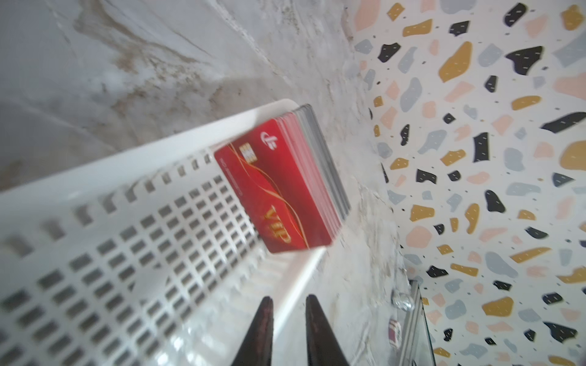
If I pad the canvas so the white slotted basket @ x=139, y=270 ends up centred, which side needs no padding, right or left?
a: left
b: right
b
Would the right arm have the shorter reach to the white slotted basket @ x=139, y=270, if arms stood at the photo's left and right edges?
a: no
b: yes
a
